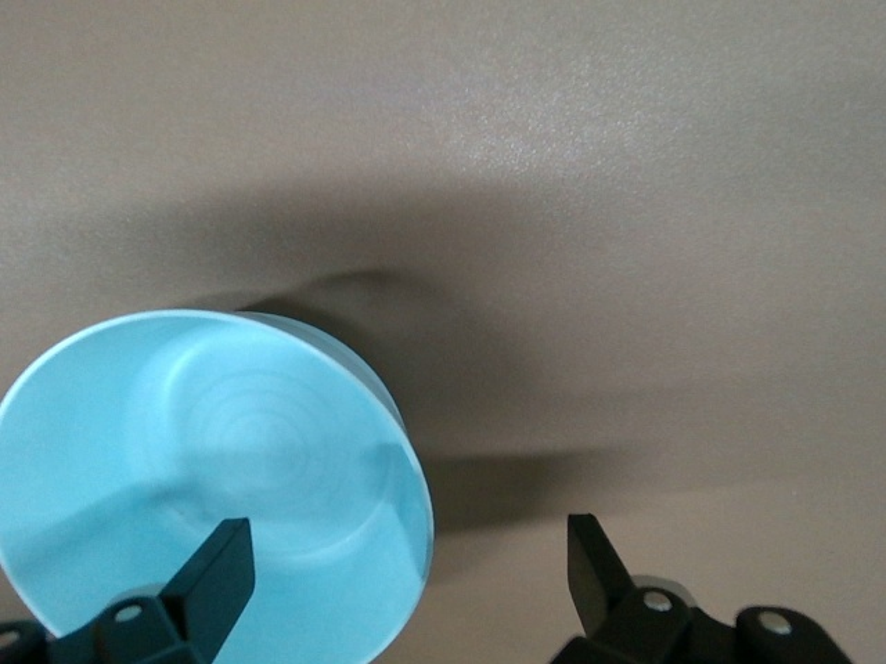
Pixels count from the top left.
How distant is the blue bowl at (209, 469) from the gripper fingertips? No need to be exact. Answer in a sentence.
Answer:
The gap from the gripper tips to the blue bowl at (209, 469) is around 3 inches.
